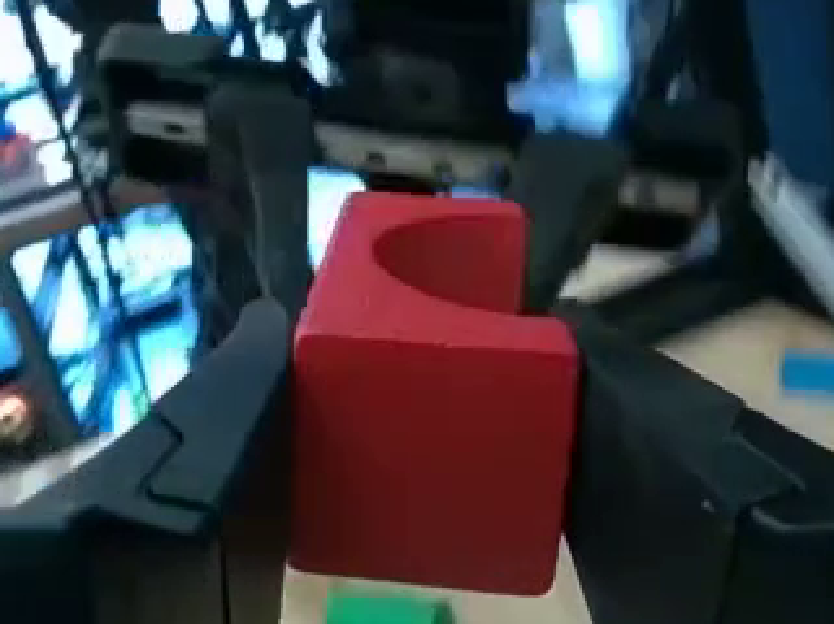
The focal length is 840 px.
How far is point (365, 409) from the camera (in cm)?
8.6
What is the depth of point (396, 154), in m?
0.24
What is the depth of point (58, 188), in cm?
177.9
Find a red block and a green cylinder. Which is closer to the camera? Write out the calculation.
Red block: pixel (435, 375), depth: about 8.5 cm
Green cylinder: pixel (365, 612), depth: about 41.3 cm
Compare the depths: 8.5 < 41.3
Closer: red block
